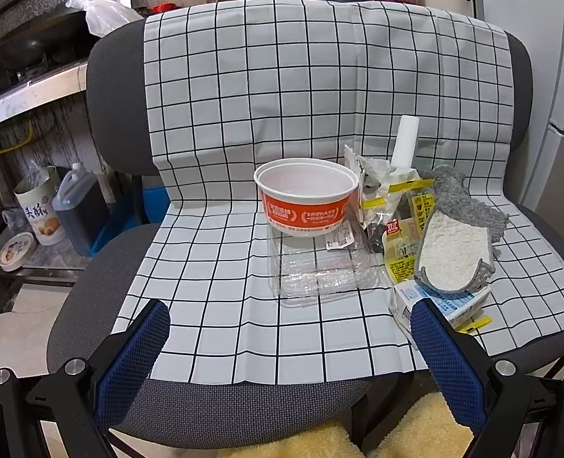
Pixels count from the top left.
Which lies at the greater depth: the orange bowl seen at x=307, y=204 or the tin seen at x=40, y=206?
tin
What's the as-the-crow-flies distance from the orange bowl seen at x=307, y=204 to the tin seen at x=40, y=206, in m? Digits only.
1.08
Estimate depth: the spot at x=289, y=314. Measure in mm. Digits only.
337
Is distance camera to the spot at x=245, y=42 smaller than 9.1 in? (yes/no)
no
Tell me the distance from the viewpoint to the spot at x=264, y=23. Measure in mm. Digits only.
390
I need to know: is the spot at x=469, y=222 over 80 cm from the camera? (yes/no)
no
